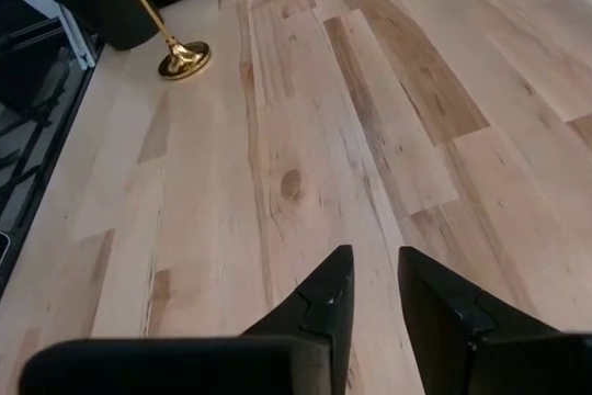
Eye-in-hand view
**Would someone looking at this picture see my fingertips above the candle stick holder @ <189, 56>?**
no

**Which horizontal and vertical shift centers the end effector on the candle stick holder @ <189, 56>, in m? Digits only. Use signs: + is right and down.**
(-0.202, -0.070)

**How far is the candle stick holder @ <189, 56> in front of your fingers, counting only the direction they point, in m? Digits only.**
0.360

